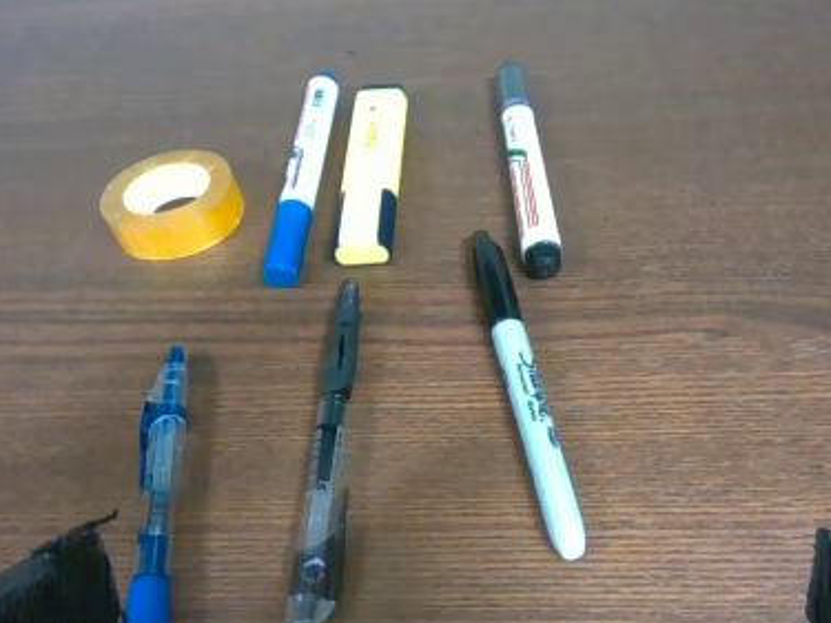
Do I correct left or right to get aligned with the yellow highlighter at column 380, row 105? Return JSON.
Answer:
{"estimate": "left"}
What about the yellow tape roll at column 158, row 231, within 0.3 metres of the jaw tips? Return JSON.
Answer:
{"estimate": true}
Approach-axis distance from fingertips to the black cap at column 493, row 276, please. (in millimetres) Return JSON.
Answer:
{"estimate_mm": 188}
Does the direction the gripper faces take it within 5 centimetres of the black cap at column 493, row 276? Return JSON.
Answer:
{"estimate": true}
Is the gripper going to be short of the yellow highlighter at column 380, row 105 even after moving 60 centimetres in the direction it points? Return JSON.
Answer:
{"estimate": false}
